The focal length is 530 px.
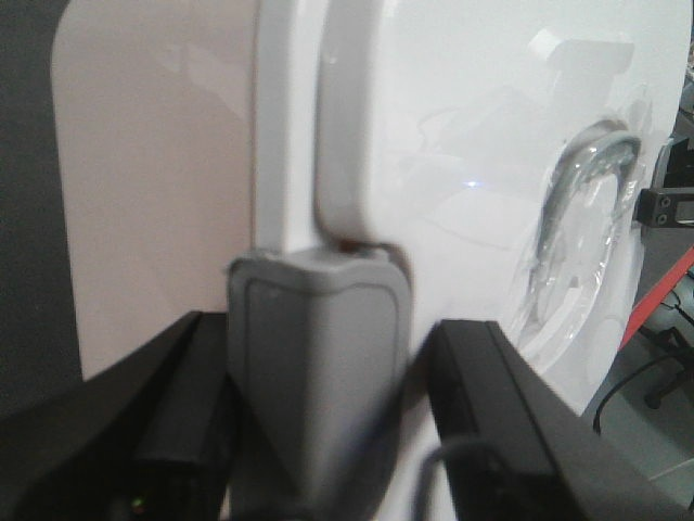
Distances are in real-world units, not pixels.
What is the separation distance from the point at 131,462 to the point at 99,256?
8.4 centimetres

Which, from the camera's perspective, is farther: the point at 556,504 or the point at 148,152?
the point at 148,152

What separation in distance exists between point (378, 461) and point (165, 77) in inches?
3.45

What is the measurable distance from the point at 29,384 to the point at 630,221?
31.7 centimetres

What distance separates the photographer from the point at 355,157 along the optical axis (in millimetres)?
87

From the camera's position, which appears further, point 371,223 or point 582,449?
point 371,223

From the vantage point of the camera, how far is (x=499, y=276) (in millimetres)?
146

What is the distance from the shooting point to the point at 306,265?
83 millimetres

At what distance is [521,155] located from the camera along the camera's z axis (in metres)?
0.136

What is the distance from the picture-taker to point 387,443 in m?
0.109

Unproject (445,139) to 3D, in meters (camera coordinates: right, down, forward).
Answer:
(0.022, -0.019, 0.105)

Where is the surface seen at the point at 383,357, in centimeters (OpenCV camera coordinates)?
(0.9, 2.2, 9.7)

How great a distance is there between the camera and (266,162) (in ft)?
0.289

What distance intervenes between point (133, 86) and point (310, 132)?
0.049 metres

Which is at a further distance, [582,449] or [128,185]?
[128,185]

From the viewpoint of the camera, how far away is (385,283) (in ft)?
0.305

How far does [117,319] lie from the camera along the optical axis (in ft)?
0.495
